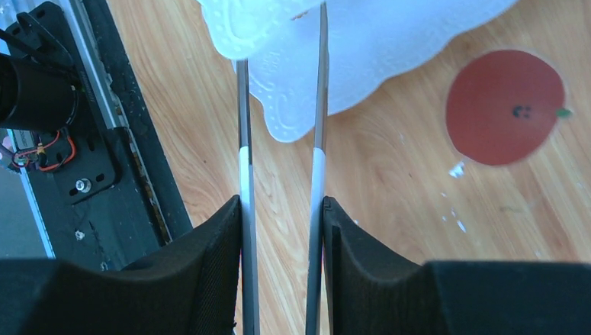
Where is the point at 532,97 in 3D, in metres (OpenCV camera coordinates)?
(0.171, -0.051, 0.232)

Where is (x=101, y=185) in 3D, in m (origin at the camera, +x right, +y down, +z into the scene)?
(-0.186, 0.017, 0.314)

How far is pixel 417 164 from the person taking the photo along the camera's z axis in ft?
0.829

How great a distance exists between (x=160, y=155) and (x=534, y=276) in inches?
12.83

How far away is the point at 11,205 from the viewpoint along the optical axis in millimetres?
352

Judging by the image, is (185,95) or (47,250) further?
(47,250)

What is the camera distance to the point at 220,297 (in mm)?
94

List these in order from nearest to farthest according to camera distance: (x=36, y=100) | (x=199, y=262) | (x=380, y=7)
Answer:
(x=199, y=262) < (x=380, y=7) < (x=36, y=100)

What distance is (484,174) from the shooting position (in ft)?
0.791

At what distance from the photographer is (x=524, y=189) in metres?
0.235

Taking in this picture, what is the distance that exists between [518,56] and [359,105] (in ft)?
0.389

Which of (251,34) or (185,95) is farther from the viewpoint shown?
(185,95)

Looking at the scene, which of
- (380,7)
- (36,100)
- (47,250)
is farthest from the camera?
(47,250)

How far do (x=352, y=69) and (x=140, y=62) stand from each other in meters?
0.204

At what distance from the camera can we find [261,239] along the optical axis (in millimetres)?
285

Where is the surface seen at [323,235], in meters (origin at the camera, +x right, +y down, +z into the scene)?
(0.011, 0.025, 0.122)

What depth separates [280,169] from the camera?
11.02 inches

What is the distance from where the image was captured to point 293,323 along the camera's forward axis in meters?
0.279

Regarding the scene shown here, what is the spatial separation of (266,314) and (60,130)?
0.862 ft

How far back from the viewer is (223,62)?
0.292m

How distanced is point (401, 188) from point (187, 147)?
190mm

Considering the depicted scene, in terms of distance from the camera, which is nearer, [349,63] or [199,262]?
[199,262]
